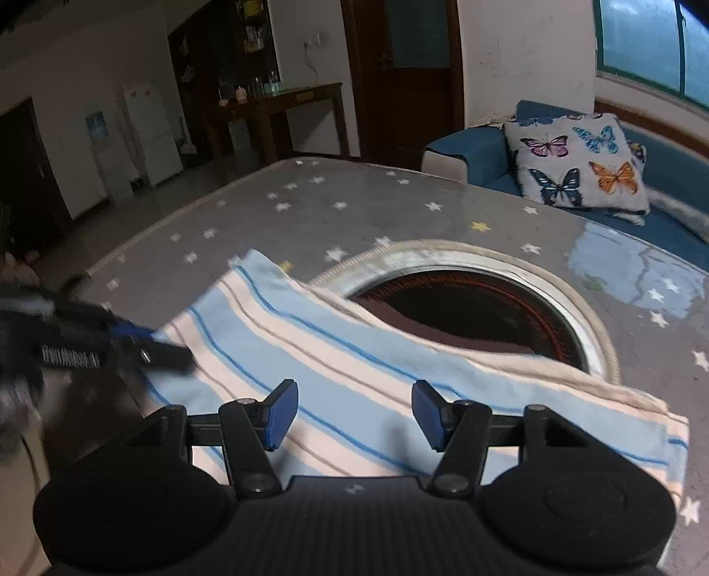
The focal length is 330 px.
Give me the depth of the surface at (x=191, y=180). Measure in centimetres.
325.3cm from the camera.

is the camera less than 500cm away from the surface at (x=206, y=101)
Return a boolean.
True

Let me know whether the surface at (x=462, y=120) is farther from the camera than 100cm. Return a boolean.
True

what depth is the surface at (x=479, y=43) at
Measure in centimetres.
It's roughly 130.3cm from the lens.

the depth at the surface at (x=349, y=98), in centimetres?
Roughly 210.4cm.

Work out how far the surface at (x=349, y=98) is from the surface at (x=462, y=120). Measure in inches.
Close to 35.7in.

